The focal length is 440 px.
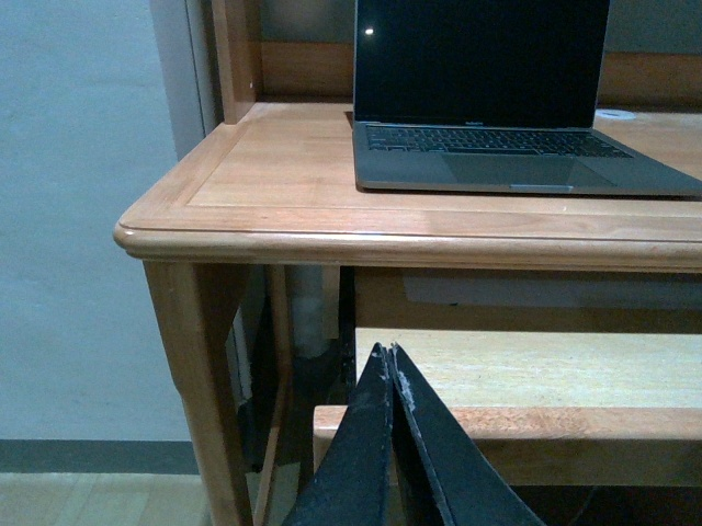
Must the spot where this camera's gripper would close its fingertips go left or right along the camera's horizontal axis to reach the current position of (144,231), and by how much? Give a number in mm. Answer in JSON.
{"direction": "left", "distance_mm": 151}

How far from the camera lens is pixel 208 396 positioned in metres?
0.395

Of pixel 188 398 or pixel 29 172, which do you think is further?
pixel 29 172

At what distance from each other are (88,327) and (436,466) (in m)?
0.769

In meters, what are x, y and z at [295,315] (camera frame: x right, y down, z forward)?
(-0.129, 0.108, 1.034)

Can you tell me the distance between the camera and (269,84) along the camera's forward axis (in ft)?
2.386

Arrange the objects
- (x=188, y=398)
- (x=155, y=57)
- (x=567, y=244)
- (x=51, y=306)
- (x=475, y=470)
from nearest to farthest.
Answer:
(x=475, y=470), (x=567, y=244), (x=188, y=398), (x=155, y=57), (x=51, y=306)

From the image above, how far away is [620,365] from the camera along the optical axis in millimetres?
310

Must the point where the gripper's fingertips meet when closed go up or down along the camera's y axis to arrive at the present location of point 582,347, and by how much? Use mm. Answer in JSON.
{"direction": "down", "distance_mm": 37}

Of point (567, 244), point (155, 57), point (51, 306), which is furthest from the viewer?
point (51, 306)

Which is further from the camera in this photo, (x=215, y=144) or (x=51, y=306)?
(x=51, y=306)

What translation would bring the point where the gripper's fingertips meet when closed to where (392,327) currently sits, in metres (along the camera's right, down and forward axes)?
(0.024, 0.024, 0.241)

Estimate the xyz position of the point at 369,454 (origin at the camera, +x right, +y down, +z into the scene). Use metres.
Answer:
(0.003, 0.028, 0.067)

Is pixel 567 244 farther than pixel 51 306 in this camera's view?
No

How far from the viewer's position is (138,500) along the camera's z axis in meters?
0.872

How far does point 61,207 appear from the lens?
0.594m

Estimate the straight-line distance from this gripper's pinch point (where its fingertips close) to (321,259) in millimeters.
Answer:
211

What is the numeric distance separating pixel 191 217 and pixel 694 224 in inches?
15.07

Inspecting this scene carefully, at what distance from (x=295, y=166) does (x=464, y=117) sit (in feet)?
0.815

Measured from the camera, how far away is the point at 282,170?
416 millimetres

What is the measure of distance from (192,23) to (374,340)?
0.503 m

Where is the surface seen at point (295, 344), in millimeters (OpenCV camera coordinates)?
(-136, 186, 1082)

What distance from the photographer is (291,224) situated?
0.312 m

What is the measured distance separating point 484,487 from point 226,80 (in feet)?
1.821

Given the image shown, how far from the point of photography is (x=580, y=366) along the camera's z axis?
0.307 m

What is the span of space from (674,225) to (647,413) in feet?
0.539

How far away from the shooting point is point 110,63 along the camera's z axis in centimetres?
50.9
